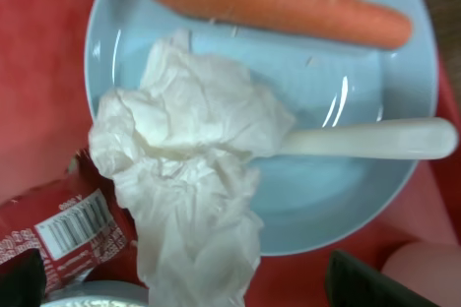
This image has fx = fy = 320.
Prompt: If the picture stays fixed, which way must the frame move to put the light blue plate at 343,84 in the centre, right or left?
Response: right

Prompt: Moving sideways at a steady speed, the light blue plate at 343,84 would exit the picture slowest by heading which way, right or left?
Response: left

